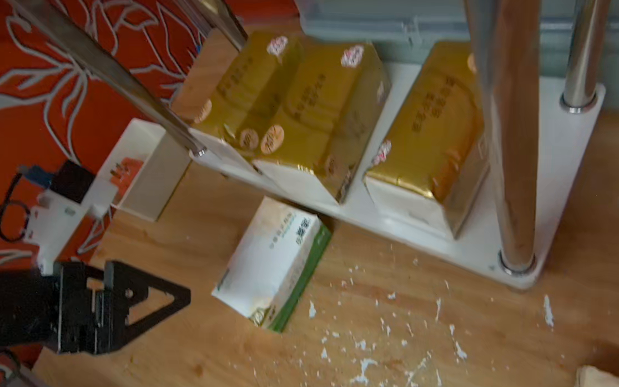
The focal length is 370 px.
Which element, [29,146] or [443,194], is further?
[29,146]

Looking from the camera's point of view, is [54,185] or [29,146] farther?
[29,146]

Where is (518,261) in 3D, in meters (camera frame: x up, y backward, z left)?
(-0.049, -0.274, -0.165)

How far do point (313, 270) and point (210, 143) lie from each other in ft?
0.646

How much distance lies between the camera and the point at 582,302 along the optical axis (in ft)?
1.029

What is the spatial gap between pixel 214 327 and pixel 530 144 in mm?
452

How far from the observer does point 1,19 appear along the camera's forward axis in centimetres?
64.1

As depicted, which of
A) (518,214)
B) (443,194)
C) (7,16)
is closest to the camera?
(518,214)

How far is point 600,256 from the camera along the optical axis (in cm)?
32.4

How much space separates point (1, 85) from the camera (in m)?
0.646

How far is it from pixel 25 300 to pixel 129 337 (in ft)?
0.252

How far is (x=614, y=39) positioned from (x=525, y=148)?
0.224 m

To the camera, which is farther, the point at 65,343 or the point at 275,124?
the point at 275,124

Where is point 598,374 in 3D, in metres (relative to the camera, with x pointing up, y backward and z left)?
(-0.124, -0.243, -0.214)

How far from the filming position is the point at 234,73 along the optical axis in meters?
0.499

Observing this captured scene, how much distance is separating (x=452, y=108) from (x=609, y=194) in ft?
0.640

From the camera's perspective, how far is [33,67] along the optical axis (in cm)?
67.7

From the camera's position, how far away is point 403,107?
0.340 meters

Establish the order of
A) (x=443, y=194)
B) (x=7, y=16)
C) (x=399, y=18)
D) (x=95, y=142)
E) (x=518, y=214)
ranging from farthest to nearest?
(x=95, y=142) > (x=7, y=16) > (x=399, y=18) > (x=443, y=194) > (x=518, y=214)

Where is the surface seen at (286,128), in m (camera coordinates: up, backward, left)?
(0.062, -0.404, 0.022)

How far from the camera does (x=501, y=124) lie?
0.546 ft

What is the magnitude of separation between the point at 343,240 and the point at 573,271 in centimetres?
25.6

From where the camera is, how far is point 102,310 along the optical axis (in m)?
0.298
